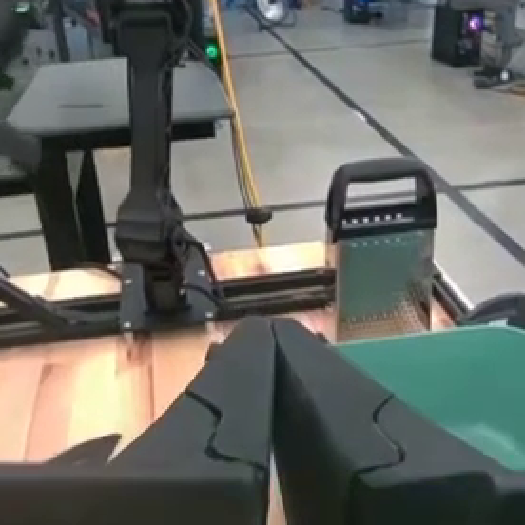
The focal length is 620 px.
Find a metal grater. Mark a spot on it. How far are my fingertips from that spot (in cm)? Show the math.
Where the fingertips would meet: pixel (279, 343), depth ≈ 10.9 cm
Metal grater: pixel (383, 233), depth ≈ 65.7 cm
Forward = object depth - fingertip depth = 65.7 - 10.9 = 54.8 cm
Right of the fingertips ≈ 16.4 cm
Down from the fingertips ≈ -2.4 cm
Distance = √(forward² + right² + down²) = √(54.8² + 16.4² + (-2.4)²) = 57.3 cm
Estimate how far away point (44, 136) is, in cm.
117.4
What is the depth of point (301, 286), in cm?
87.4
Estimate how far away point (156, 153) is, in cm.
74.2
